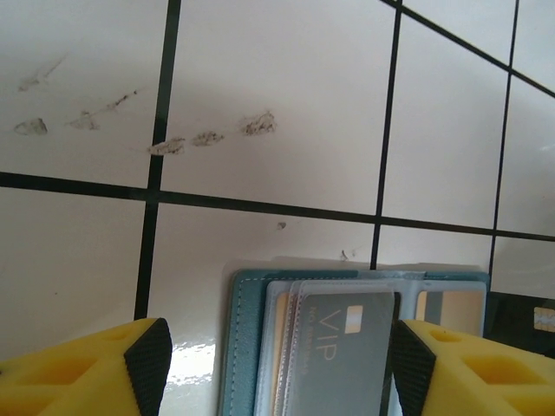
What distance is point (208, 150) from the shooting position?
0.384 ft

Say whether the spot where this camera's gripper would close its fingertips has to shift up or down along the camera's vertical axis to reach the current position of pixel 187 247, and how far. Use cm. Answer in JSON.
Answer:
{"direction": "up", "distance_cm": 2.2}

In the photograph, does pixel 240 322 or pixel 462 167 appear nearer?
pixel 240 322

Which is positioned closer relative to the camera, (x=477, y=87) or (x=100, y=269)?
(x=100, y=269)

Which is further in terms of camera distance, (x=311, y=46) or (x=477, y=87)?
(x=477, y=87)

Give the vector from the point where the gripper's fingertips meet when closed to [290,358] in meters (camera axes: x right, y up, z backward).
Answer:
(0.004, -0.023, -0.038)

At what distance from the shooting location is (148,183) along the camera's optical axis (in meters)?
0.108

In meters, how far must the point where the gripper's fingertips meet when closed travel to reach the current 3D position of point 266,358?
0.040

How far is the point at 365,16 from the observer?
14.9cm

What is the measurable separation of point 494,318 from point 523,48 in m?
0.170

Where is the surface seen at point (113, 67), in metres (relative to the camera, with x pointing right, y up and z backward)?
(-0.048, 0.042, -0.101)

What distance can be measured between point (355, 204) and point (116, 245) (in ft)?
0.316

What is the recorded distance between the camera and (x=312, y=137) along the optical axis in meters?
0.138

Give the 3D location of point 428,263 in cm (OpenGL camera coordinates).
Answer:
(8.0, -2.8, -17.8)

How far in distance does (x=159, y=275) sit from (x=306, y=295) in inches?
2.21

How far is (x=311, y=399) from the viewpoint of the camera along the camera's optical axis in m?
0.137

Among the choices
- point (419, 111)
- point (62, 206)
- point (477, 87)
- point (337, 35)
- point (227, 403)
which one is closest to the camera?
point (62, 206)

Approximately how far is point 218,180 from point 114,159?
0.033 meters

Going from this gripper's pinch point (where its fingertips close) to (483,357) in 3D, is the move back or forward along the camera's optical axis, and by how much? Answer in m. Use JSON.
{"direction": "back", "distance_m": 0.025}

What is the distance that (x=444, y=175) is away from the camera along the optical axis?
18.1 cm

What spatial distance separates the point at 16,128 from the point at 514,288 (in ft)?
0.890

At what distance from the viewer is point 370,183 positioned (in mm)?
155

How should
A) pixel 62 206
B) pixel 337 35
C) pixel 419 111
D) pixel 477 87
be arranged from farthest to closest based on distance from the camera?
pixel 477 87 → pixel 419 111 → pixel 337 35 → pixel 62 206

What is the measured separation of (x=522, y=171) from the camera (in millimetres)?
221

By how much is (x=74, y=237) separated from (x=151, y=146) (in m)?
0.035

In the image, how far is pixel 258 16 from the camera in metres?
0.124

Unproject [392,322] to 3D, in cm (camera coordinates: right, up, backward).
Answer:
(5.5, -5.3, -16.0)
